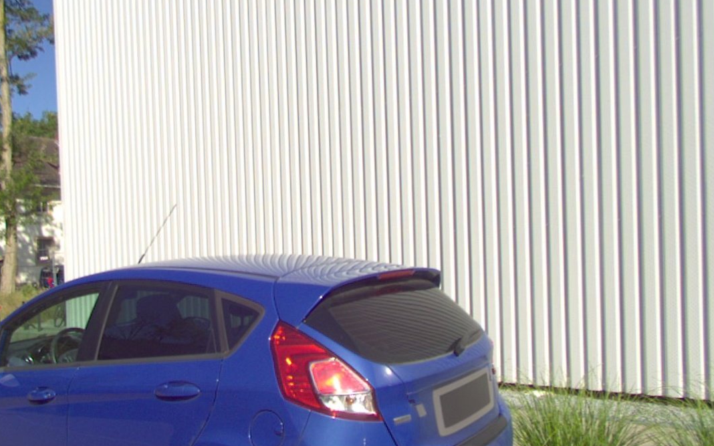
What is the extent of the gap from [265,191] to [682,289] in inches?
178

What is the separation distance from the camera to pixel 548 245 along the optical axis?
6.55 metres

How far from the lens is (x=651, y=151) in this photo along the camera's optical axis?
6.08m

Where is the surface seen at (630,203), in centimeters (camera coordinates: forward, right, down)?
(616, 225, -14)

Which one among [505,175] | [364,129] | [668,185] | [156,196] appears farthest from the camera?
[156,196]

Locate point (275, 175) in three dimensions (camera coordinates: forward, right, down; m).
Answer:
(8.24, -1.01, -0.57)

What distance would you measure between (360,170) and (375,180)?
228mm

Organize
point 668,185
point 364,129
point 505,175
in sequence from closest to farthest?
1. point 668,185
2. point 505,175
3. point 364,129

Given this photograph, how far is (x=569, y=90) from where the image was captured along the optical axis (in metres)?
6.47

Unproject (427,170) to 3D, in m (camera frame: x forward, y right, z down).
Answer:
(7.20, 0.69, -0.51)

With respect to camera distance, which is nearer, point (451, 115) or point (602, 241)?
point (602, 241)

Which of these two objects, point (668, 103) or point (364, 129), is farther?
point (364, 129)

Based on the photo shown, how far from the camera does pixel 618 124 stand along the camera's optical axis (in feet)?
20.6

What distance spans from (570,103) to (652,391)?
249 centimetres

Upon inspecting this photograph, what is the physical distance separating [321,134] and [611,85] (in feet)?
9.86

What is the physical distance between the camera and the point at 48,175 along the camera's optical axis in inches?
1796

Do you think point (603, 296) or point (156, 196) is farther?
point (156, 196)

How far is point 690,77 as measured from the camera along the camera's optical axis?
19.6 ft

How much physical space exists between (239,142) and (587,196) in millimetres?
4227

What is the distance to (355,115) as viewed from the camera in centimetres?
766

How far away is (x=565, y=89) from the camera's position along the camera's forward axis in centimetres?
656

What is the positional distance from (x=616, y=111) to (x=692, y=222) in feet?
3.55

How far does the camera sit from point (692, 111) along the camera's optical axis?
596 cm
